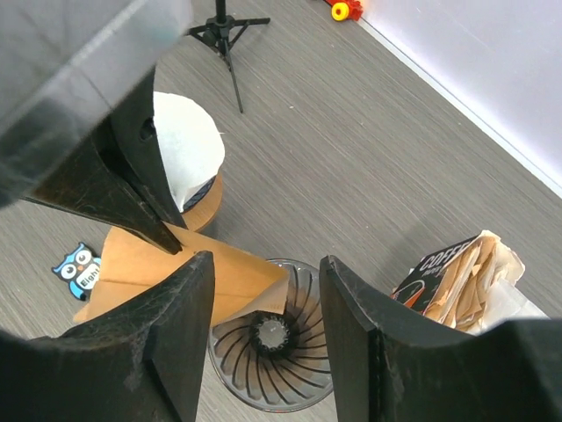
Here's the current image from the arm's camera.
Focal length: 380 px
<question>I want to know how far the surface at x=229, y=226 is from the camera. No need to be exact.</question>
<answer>approx. 51 centimeters</answer>
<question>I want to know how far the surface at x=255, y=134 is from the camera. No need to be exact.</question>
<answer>approx. 57 centimeters</answer>
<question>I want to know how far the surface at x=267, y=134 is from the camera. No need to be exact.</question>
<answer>approx. 57 centimeters</answer>
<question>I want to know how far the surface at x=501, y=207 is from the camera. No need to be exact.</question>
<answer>approx. 57 centimeters</answer>
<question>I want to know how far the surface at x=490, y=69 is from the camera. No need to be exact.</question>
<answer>approx. 58 centimeters</answer>
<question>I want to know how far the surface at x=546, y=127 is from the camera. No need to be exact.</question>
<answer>approx. 57 centimeters</answer>
